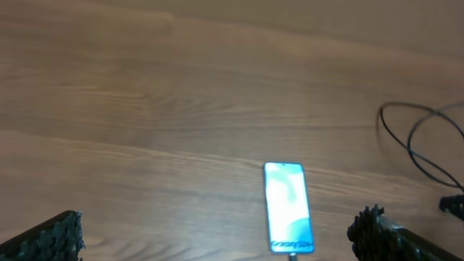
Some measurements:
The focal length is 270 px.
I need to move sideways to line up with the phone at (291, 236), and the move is 14 cm right.
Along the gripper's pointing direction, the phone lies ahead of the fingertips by 25 cm.
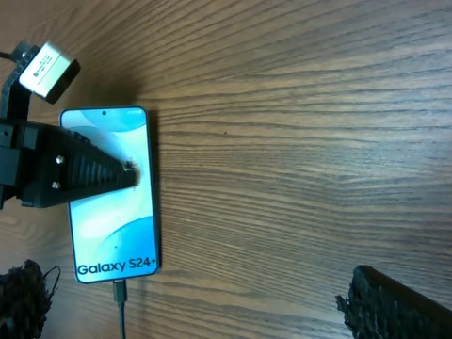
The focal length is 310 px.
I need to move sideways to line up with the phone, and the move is 8 cm left.
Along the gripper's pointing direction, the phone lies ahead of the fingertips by 16 cm.
